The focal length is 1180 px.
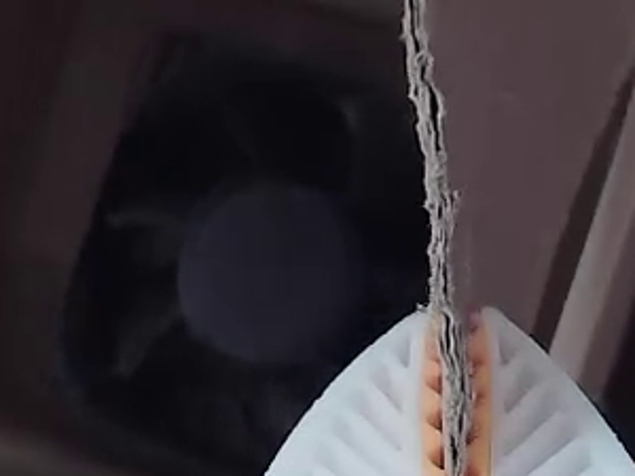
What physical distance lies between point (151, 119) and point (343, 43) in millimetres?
51

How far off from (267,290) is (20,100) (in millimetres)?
97

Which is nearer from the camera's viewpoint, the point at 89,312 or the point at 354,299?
the point at 354,299

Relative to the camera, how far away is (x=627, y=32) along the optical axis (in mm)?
174

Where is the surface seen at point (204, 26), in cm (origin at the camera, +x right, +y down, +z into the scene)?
(-2.9, -5.3, 29.2)

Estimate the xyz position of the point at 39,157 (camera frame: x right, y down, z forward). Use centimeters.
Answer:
(-7.5, -2.1, 30.3)

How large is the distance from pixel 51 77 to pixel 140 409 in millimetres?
92

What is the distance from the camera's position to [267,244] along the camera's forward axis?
0.818 feet

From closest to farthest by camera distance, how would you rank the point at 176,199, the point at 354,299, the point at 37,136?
the point at 354,299
the point at 176,199
the point at 37,136

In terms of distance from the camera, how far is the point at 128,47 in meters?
0.301

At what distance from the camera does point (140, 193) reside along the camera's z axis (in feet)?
0.906

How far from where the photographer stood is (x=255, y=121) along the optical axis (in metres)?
0.267

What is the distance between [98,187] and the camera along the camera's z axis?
30.1 centimetres

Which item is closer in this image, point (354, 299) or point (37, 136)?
point (354, 299)

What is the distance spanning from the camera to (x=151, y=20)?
299 millimetres

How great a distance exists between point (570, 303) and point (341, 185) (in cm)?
8.7

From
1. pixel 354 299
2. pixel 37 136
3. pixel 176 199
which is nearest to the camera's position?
pixel 354 299

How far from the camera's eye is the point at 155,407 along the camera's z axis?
277 mm

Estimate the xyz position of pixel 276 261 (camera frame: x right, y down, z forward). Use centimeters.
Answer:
(-0.9, 0.5, 24.8)

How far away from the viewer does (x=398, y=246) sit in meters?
0.254

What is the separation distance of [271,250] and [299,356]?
23 millimetres

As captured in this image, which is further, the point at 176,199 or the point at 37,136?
the point at 37,136

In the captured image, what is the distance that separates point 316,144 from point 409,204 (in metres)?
0.025
